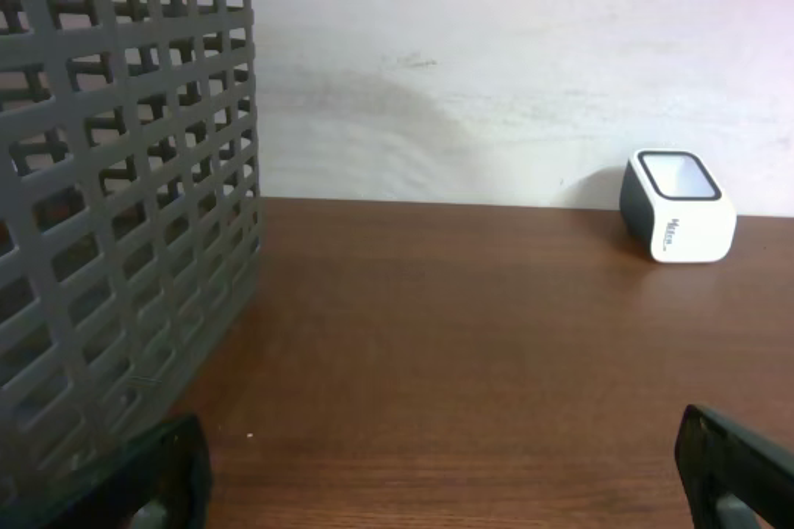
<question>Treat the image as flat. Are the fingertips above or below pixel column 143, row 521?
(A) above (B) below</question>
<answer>(A) above</answer>
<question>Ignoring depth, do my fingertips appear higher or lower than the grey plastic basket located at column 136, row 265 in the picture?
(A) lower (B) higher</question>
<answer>(A) lower</answer>
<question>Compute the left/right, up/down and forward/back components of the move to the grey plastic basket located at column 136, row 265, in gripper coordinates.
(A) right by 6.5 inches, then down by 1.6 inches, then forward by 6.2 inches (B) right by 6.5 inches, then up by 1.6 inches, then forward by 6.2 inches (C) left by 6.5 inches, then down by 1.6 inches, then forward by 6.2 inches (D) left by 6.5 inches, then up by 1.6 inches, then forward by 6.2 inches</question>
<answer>(C) left by 6.5 inches, then down by 1.6 inches, then forward by 6.2 inches</answer>
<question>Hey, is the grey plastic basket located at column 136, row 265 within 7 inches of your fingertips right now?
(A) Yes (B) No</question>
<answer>(B) No</answer>
